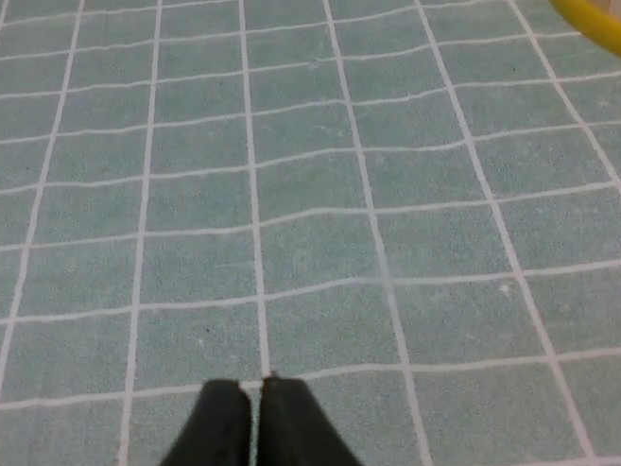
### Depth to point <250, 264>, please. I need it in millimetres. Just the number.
329

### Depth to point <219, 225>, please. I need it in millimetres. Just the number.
346

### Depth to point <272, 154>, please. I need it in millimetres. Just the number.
377

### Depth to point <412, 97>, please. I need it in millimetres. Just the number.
406

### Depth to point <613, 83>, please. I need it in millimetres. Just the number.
404

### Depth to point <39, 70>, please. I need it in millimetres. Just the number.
438

